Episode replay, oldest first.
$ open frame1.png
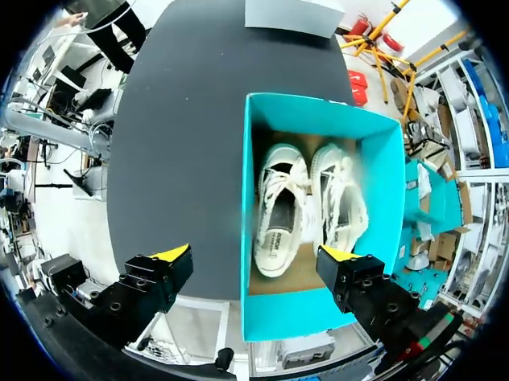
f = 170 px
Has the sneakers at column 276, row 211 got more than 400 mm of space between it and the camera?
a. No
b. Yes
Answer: a. No
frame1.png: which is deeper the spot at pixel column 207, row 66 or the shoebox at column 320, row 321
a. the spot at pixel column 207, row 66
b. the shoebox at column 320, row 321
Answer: a. the spot at pixel column 207, row 66
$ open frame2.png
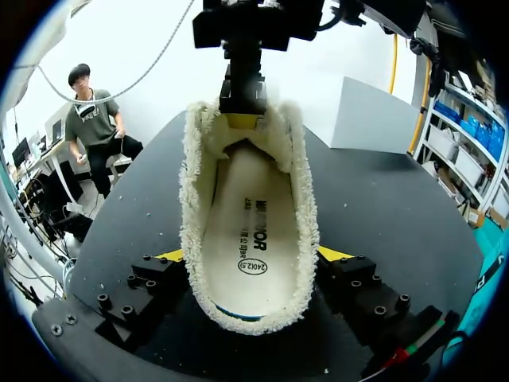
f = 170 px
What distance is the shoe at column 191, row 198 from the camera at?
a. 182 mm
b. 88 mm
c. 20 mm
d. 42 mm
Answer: b. 88 mm
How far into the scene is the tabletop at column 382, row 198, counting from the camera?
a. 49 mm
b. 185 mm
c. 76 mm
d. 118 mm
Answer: b. 185 mm
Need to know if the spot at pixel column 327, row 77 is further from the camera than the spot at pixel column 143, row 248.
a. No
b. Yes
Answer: b. Yes
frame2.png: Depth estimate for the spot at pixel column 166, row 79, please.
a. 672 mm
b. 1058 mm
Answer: b. 1058 mm
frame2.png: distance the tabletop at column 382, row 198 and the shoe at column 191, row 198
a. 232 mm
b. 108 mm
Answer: a. 232 mm
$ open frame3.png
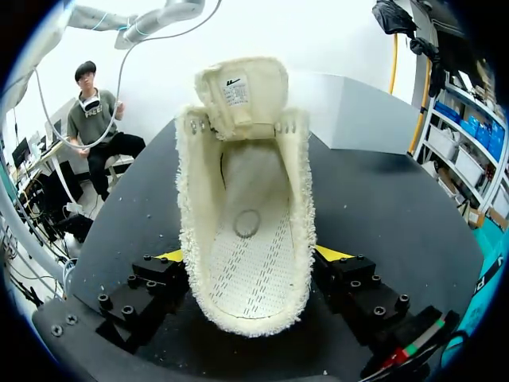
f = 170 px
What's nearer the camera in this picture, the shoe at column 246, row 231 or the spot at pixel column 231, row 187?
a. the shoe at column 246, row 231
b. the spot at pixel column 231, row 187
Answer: a. the shoe at column 246, row 231
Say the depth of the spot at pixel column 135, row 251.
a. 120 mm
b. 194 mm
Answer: a. 120 mm
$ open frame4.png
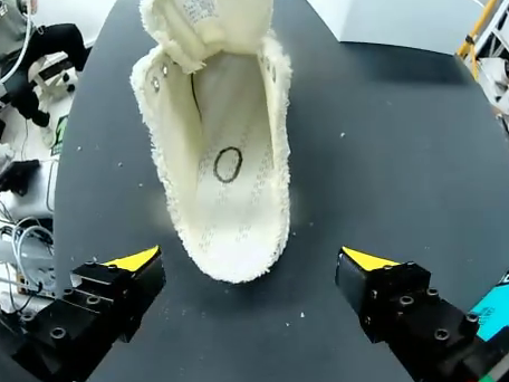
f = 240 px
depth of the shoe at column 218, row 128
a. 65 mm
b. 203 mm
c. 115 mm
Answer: b. 203 mm
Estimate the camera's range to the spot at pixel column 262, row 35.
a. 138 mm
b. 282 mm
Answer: a. 138 mm
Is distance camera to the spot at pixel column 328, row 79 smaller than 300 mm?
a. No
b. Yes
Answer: b. Yes
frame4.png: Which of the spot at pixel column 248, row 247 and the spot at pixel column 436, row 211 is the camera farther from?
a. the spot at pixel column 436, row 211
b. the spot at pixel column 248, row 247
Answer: a. the spot at pixel column 436, row 211
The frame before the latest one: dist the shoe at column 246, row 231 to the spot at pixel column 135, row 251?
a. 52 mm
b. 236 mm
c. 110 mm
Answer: c. 110 mm
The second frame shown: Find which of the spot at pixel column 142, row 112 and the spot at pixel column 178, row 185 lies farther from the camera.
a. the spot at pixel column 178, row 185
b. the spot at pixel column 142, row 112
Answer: b. the spot at pixel column 142, row 112
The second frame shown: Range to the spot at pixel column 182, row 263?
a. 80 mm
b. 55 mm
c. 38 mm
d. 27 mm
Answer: a. 80 mm
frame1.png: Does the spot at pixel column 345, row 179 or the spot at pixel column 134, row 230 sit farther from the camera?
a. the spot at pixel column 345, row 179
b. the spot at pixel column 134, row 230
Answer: b. the spot at pixel column 134, row 230
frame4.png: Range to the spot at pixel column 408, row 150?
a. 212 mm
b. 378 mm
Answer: a. 212 mm
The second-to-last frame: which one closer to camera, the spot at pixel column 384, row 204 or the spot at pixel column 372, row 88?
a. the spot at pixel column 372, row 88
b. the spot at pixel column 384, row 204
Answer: b. the spot at pixel column 384, row 204
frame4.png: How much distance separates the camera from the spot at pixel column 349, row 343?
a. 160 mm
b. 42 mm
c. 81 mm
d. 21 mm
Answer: a. 160 mm
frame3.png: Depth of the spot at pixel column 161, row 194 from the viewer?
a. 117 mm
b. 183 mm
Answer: b. 183 mm
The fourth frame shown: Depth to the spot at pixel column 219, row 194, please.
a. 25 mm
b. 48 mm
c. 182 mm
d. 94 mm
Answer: c. 182 mm
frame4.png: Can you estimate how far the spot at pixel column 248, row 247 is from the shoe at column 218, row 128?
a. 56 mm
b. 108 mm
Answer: b. 108 mm
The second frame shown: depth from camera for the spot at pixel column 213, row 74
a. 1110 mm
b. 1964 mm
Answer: a. 1110 mm
